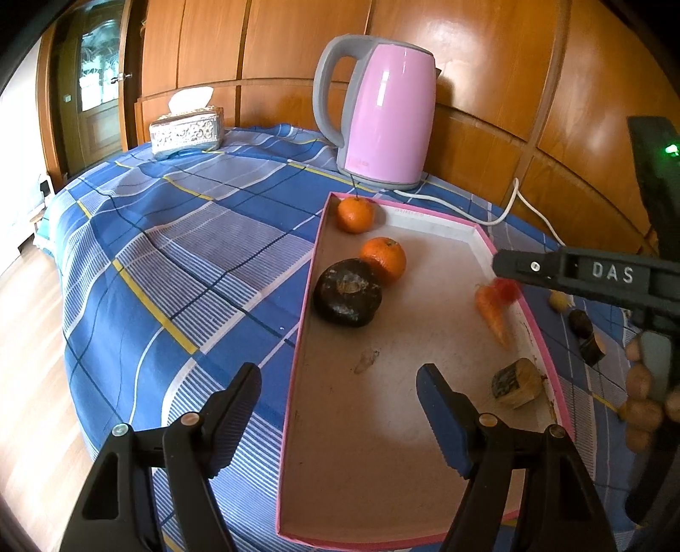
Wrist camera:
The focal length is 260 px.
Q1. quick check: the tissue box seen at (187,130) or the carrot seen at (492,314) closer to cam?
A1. The carrot

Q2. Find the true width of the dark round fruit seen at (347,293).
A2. 4.6 cm

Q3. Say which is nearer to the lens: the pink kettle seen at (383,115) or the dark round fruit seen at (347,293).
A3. The dark round fruit

